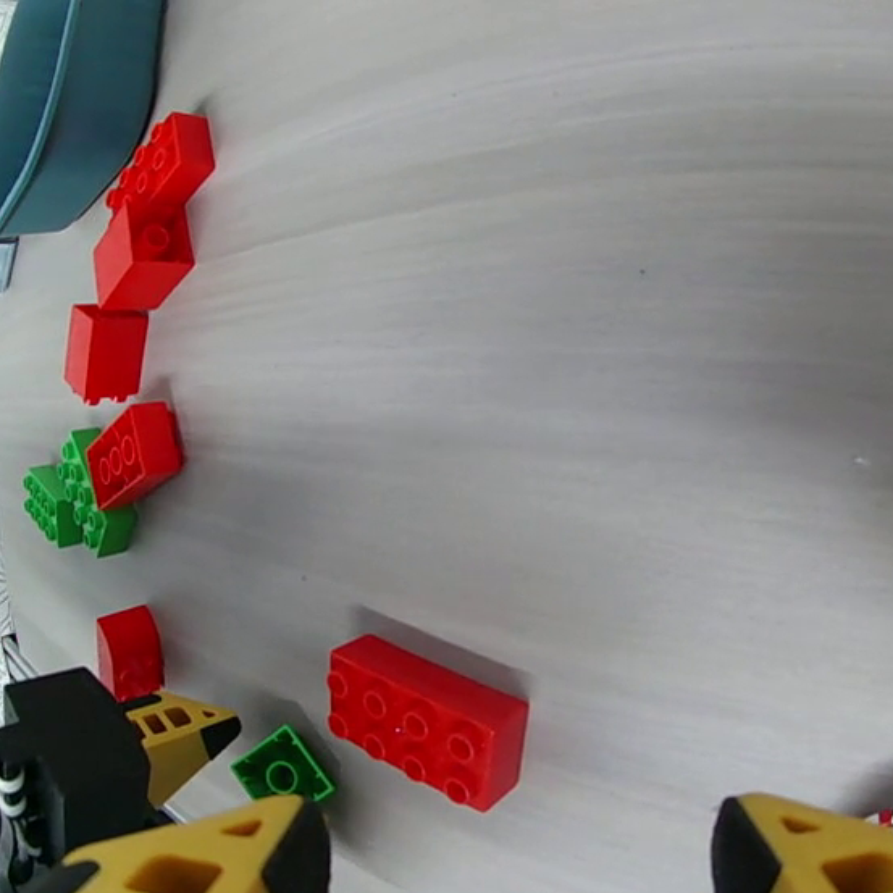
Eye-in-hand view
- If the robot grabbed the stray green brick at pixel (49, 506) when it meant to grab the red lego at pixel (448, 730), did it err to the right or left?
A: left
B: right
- A
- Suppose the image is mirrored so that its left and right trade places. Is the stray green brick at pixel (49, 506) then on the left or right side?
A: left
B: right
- B
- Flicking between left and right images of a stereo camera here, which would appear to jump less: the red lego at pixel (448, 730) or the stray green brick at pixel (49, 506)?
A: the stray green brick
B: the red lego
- A
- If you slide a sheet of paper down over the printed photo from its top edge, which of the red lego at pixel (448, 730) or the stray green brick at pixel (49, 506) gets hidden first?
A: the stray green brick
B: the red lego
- A
